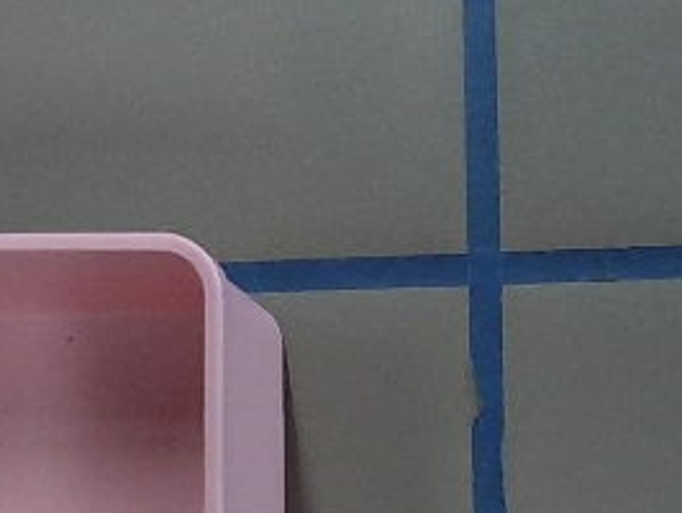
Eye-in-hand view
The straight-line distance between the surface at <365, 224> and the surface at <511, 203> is 4.6 centimeters.
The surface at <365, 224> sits 37.4 centimeters from the camera.
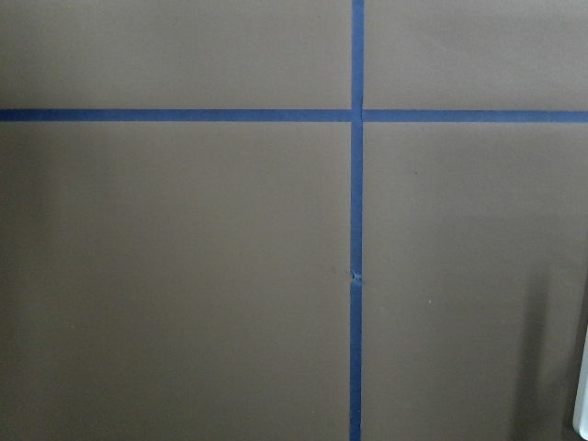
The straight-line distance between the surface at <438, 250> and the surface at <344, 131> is 12.7 centimeters.
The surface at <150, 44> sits 34.3 centimeters from the camera.
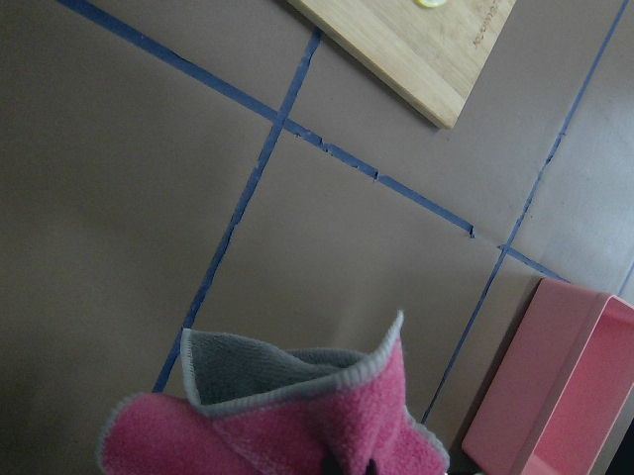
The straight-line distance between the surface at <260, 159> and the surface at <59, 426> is 27.9 centimeters.
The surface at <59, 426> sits 38.0 centimeters from the camera.
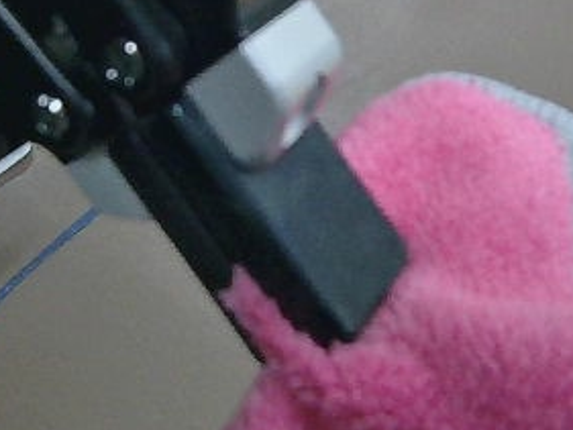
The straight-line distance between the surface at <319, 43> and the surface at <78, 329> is 39.8 centimeters.
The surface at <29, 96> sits 15.5 centimeters from the camera.
